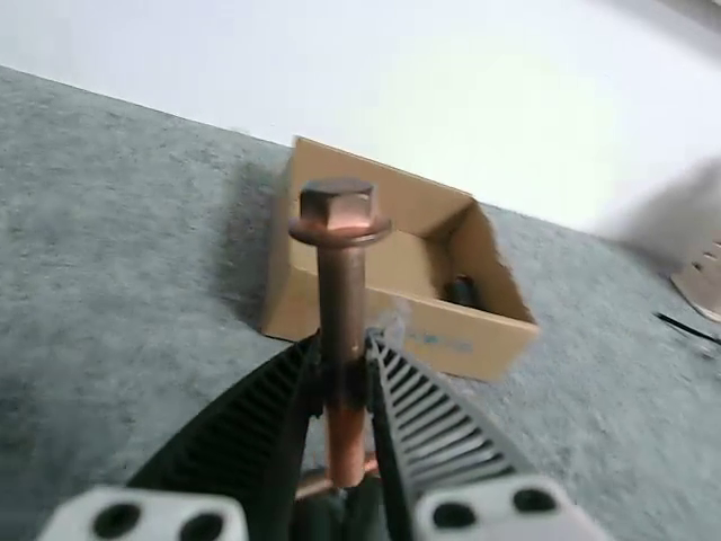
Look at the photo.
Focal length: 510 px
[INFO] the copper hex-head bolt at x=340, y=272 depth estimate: 0.105 meters
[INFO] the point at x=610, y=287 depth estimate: 0.490 meters
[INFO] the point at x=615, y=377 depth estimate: 0.379 meters
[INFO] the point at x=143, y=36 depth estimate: 0.384 meters
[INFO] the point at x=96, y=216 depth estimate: 0.299 meters
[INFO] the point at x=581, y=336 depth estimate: 0.404 meters
